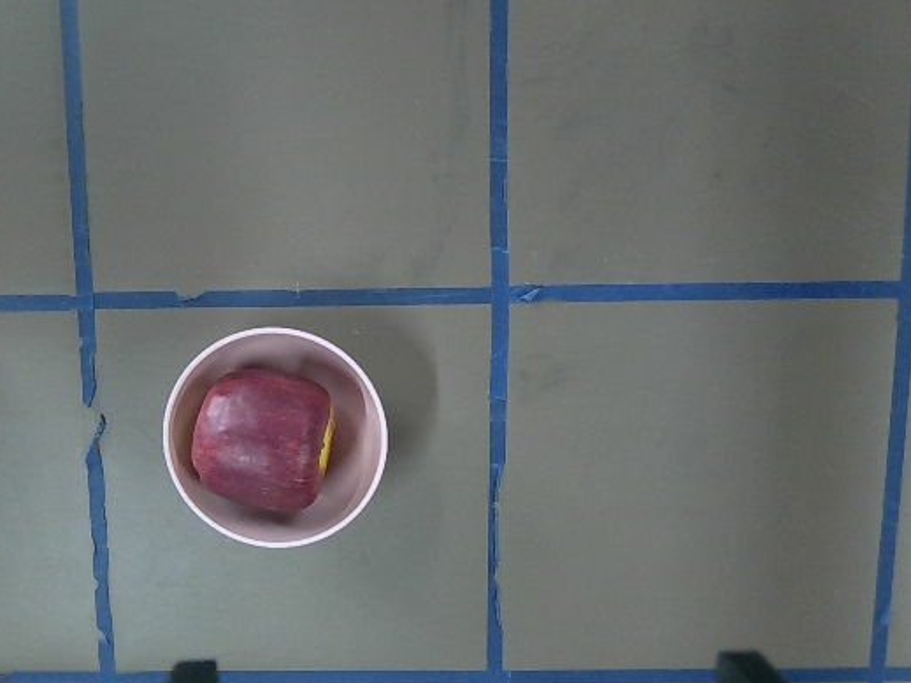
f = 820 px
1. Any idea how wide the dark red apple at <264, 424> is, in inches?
2.8in
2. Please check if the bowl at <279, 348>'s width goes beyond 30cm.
Nope
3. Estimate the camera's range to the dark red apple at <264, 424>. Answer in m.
0.425m
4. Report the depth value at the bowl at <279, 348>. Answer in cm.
45.9cm
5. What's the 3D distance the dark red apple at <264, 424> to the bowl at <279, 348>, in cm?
5.3cm
